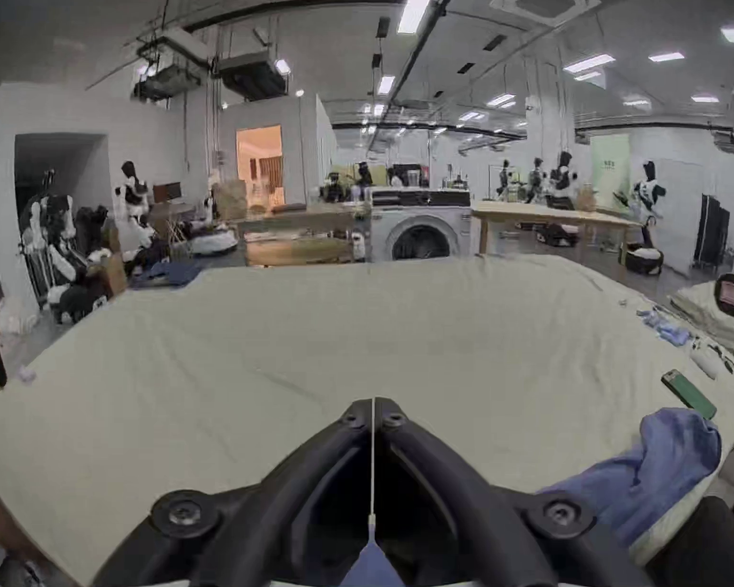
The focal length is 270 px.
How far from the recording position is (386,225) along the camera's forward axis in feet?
4.728

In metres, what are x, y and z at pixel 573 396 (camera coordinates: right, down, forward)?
(0.345, 0.178, 0.349)

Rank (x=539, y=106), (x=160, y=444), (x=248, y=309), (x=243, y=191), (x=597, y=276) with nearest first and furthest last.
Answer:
(x=160, y=444) → (x=248, y=309) → (x=597, y=276) → (x=243, y=191) → (x=539, y=106)

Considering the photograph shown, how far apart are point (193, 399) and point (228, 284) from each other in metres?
0.578

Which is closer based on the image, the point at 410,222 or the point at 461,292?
the point at 461,292

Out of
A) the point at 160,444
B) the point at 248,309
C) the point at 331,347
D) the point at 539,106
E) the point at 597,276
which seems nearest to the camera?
the point at 160,444

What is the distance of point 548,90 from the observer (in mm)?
4216

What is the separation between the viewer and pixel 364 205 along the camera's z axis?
1563 mm

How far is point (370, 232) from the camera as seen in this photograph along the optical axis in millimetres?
1459

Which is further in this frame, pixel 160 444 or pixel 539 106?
pixel 539 106

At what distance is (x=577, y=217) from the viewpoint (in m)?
1.447

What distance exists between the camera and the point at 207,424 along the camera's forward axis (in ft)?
1.063

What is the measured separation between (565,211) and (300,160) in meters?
5.478

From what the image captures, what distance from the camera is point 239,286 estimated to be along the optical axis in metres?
0.837

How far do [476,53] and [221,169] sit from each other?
7859 millimetres

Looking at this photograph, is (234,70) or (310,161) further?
(310,161)

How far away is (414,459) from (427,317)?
0.567 m

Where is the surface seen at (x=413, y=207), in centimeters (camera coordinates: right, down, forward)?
(25.2, -46.4, 140.3)

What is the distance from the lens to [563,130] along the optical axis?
14.909 feet

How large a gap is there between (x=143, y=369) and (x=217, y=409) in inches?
8.85

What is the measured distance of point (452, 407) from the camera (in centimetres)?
37.2

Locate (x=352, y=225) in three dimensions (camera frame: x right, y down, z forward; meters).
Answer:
(-0.084, -0.405, 1.584)

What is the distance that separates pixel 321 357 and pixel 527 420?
0.367 meters
